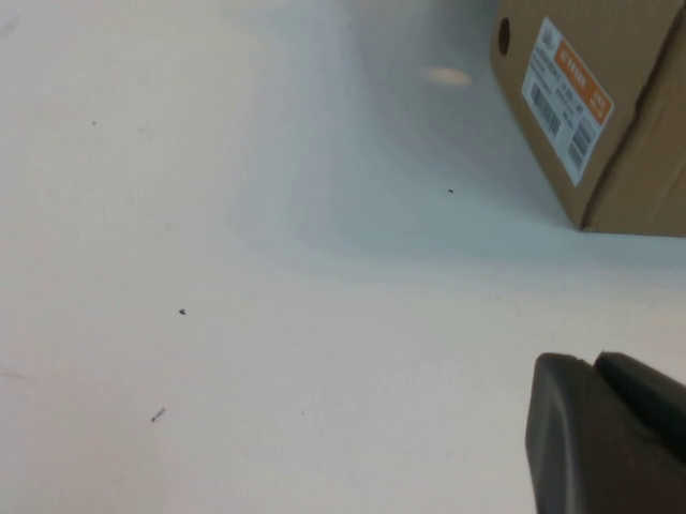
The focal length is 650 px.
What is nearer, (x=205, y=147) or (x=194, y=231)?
(x=194, y=231)

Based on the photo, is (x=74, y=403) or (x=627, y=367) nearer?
(x=627, y=367)

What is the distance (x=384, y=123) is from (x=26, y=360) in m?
0.253

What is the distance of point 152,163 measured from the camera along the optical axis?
0.349m

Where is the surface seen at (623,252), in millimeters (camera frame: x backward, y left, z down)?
(-341, -148, -10)

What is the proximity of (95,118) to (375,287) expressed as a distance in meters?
0.197

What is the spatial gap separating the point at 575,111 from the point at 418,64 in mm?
158

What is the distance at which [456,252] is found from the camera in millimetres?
324

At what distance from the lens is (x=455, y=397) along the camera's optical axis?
258mm

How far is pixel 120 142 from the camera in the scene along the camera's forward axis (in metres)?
0.359

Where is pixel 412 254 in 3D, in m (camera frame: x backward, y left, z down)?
(-0.320, -0.036, -0.009)

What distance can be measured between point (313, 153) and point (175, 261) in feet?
0.385

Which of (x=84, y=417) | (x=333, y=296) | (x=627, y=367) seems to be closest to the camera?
(x=627, y=367)

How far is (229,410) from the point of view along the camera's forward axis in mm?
242

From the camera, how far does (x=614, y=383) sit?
0.098 meters

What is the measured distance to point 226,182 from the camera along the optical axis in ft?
1.129

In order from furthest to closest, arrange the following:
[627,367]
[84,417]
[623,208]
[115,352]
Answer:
[623,208]
[115,352]
[84,417]
[627,367]

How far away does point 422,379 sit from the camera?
263 mm

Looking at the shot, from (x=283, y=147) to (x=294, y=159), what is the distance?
0.012 m

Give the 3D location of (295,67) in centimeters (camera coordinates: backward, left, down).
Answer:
(-45.1, 3.0, -14.1)

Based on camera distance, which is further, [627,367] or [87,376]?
[87,376]

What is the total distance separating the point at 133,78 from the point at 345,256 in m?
0.200

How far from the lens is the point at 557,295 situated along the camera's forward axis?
1.017 ft
